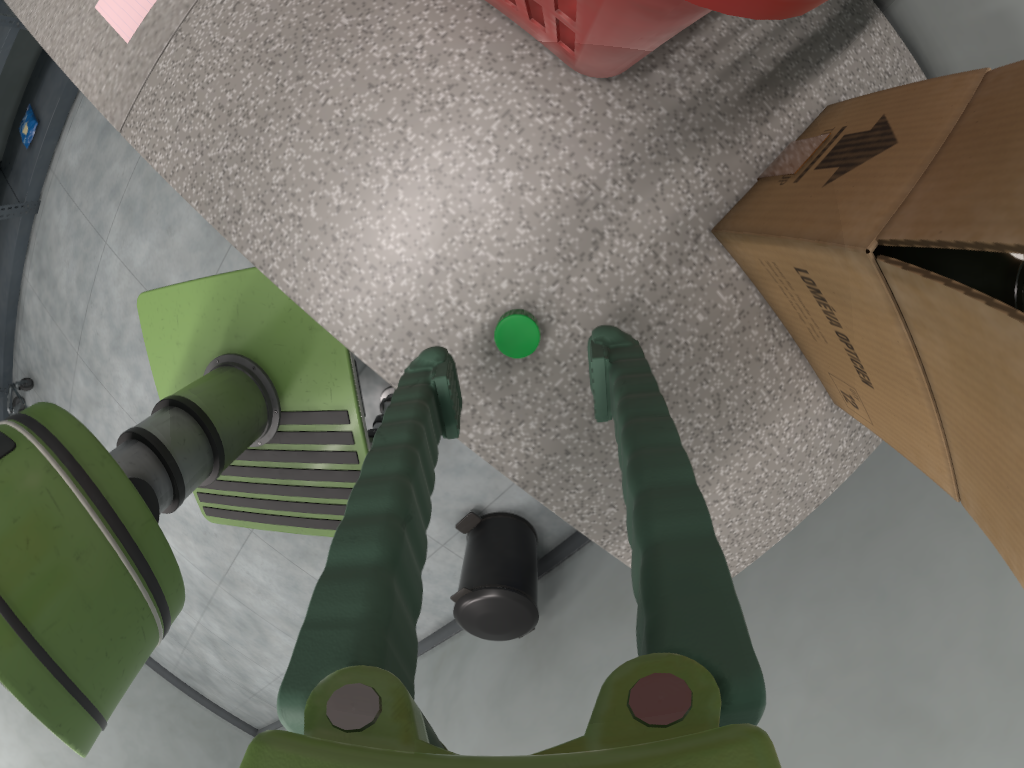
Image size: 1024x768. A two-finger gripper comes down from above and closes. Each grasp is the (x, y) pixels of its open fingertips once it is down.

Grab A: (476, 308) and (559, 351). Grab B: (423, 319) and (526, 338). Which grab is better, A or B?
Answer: A

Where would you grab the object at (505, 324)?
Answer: [[483, 327], [553, 333]]

